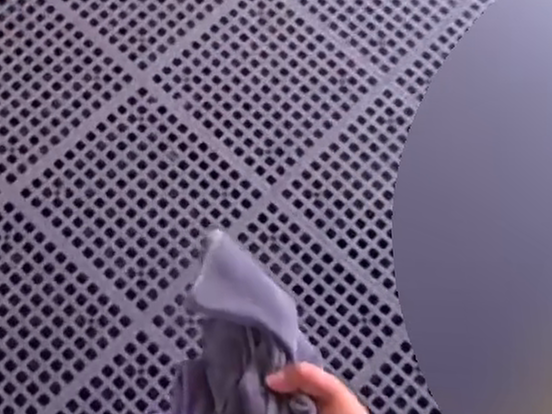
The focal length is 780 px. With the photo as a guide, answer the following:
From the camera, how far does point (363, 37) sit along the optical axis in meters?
1.638

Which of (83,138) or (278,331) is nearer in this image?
(278,331)

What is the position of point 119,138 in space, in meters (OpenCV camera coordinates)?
(-0.311, -0.137, 1.526)

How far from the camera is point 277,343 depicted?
62.0 centimetres

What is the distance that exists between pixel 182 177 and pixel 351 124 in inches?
14.02

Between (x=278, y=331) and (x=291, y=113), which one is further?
(x=291, y=113)

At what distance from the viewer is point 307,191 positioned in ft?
5.100

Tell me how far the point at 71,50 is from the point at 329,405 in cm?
116.3

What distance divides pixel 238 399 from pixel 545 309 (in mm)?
1344

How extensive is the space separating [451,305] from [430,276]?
97 millimetres

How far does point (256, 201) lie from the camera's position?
1507mm

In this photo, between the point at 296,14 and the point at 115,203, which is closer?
the point at 115,203

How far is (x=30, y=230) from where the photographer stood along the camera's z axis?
4.634 feet

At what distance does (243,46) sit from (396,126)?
0.351m

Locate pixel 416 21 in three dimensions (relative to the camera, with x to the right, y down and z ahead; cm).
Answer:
(28.5, -38.1, 166.1)

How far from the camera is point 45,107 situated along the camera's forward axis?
1524mm

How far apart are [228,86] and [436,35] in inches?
17.23

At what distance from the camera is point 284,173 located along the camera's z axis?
155.2 centimetres

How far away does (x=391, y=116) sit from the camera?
5.264ft

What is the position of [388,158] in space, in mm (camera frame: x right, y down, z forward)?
(220, -96, 1586)

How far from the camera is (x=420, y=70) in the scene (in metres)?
1.628

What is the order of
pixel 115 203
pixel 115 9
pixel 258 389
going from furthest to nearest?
pixel 115 9
pixel 115 203
pixel 258 389

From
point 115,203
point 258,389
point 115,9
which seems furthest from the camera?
point 115,9
